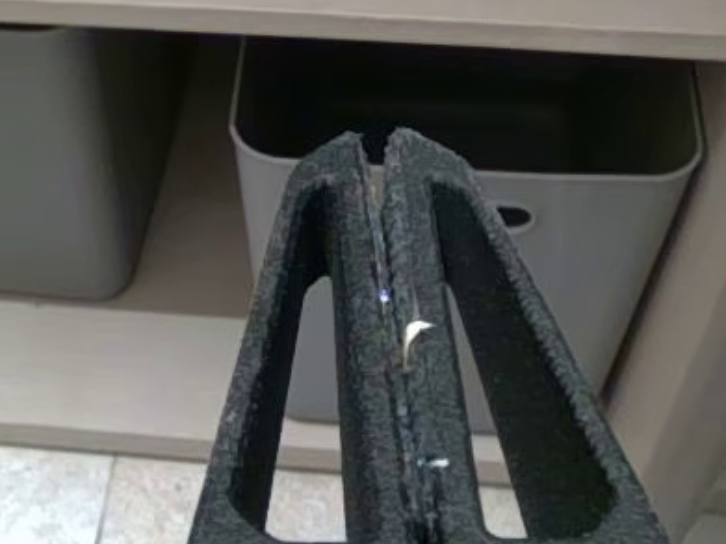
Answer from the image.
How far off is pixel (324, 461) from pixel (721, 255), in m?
My estimate is 0.384 meters.
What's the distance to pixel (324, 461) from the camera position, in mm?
Roughly 912 millimeters from the viewpoint.
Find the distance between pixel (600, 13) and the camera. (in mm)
568 millimeters.
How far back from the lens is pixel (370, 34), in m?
Pixel (370, 34) sits about 0.572 meters away.
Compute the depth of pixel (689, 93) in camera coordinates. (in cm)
Looks like 67.3 centimeters.
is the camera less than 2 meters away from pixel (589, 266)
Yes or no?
yes
